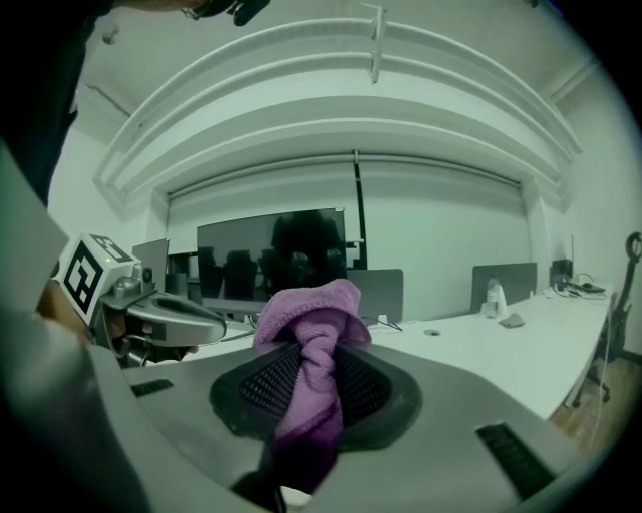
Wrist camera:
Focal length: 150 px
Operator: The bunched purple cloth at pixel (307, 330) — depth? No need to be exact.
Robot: ~10 cm
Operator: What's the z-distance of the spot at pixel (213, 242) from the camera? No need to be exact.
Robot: ~53 cm
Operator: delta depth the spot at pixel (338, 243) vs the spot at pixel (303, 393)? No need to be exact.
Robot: ~39 cm
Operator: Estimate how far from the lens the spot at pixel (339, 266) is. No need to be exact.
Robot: ~48 cm
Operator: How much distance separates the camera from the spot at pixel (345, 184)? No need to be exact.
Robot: ~91 cm
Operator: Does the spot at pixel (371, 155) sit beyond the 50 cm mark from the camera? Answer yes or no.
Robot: yes
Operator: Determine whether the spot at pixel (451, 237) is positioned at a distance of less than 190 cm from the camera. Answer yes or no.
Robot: yes
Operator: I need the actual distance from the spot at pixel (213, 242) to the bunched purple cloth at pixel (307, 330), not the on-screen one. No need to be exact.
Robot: ~61 cm
